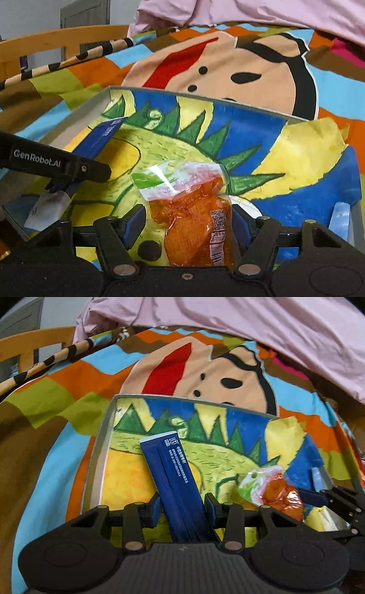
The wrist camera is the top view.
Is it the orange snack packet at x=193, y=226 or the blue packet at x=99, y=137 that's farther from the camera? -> The blue packet sits farther back.
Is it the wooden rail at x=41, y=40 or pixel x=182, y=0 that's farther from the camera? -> Pixel x=182, y=0 sits farther back.
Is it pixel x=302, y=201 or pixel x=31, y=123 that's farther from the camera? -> Pixel x=31, y=123 sits farther back.
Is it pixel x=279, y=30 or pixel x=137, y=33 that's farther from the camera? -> Pixel x=137, y=33 sits farther back.
